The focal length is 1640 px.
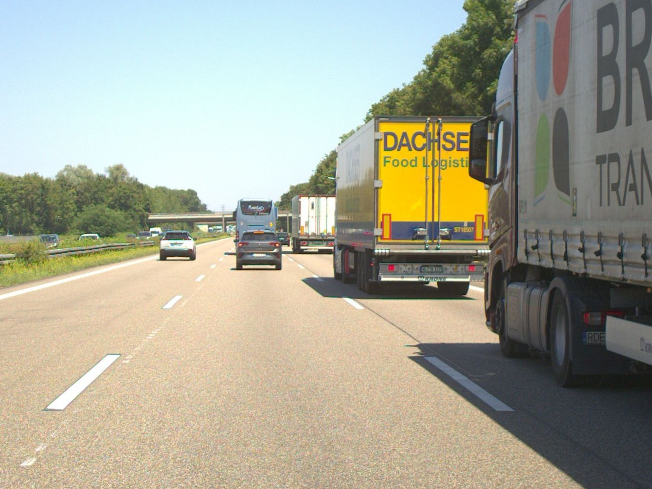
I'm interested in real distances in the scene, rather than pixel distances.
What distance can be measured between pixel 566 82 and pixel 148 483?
7539 mm

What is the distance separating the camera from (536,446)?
11655mm

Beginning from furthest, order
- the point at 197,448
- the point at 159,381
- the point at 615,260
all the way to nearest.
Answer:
the point at 159,381
the point at 615,260
the point at 197,448

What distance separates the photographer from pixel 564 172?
16.0m

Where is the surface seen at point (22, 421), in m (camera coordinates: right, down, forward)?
(-2.39, 1.38, 12.86)

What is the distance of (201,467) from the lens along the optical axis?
10464 millimetres

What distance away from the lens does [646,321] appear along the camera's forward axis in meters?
14.0

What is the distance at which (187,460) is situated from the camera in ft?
35.5

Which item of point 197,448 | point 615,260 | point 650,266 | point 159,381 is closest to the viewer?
point 197,448

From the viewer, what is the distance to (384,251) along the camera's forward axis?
37282 mm

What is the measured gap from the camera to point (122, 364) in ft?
60.3

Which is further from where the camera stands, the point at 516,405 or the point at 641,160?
the point at 516,405

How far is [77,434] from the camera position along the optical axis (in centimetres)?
1219

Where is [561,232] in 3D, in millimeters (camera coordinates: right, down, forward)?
(2325, -118, 16347)

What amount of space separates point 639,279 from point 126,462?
4.60 metres

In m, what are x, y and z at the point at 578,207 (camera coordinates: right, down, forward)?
(2.34, -0.34, 15.35)

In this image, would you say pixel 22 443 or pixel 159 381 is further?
pixel 159 381

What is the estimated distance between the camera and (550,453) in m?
11.3

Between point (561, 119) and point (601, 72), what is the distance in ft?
6.51

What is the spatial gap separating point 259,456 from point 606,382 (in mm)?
4436

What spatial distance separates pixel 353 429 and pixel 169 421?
148 cm

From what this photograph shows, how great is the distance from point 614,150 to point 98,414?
480 cm

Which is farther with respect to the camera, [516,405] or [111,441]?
[516,405]
